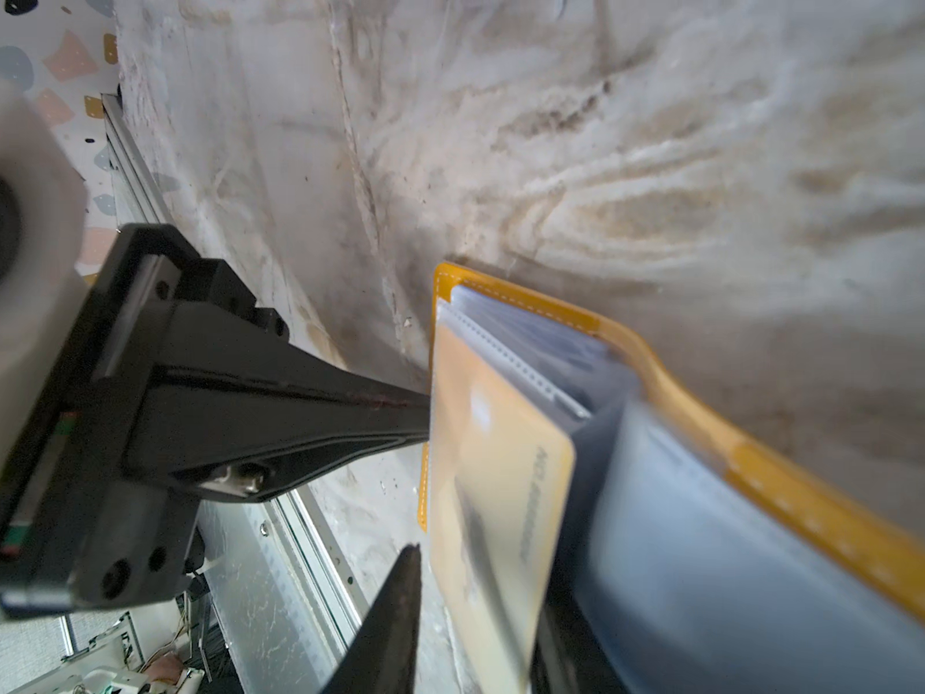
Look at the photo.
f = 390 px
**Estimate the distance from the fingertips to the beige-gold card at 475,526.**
Approx. 9 millimeters.

